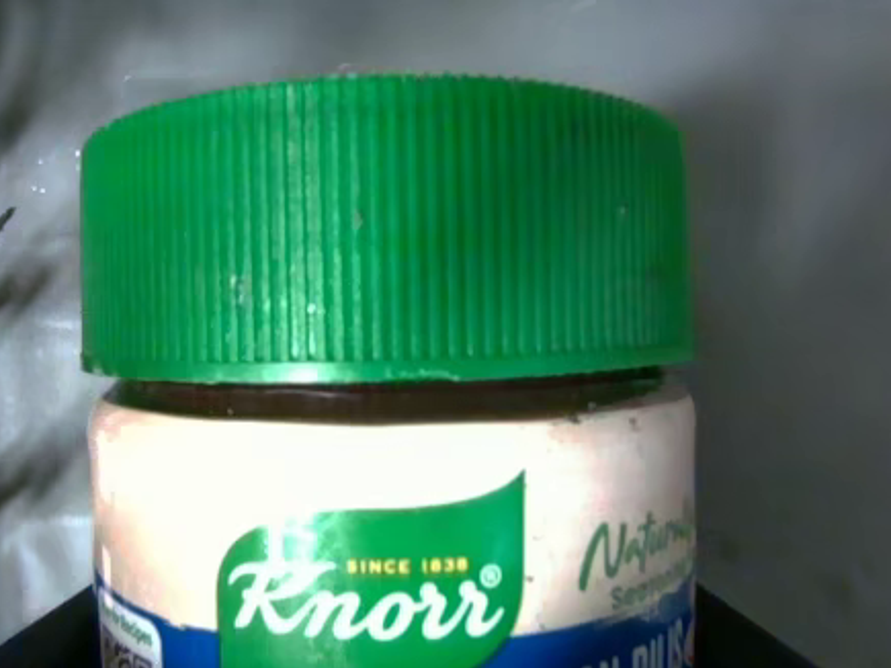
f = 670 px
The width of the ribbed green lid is 0.025 m.
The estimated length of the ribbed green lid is 0.063 m.
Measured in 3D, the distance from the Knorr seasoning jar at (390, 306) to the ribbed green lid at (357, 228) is 0.007 m.
